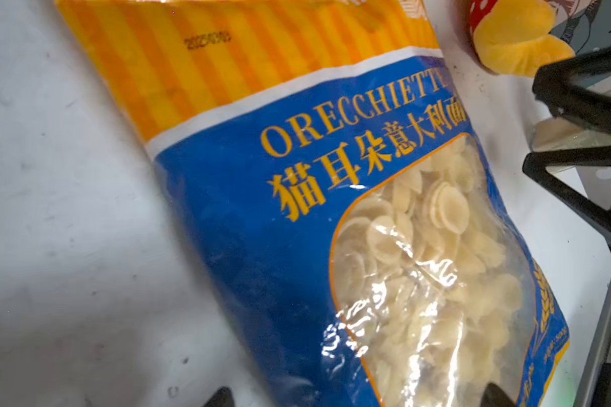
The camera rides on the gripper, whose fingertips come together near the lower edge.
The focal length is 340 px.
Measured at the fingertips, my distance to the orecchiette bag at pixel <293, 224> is 5.5 centimetres.
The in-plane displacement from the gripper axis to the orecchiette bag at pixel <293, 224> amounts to 2.1 centimetres to the left and 2.9 centimetres up.
